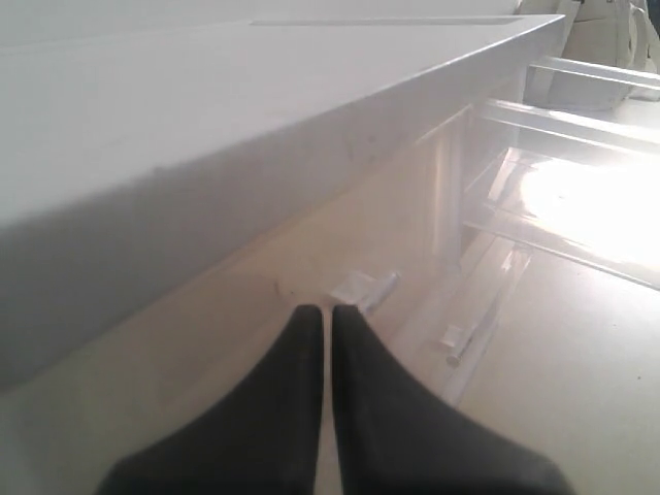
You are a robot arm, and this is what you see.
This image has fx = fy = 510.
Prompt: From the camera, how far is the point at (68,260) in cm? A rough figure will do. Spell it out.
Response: Seven centimetres.

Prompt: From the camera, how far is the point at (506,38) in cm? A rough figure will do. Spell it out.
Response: Twenty-two centimetres.

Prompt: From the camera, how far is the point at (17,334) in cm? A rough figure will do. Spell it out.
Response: Six centimetres.

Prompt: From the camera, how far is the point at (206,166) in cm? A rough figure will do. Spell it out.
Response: Nine centimetres.

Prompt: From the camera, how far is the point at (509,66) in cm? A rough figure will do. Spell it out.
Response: Twenty-three centimetres.

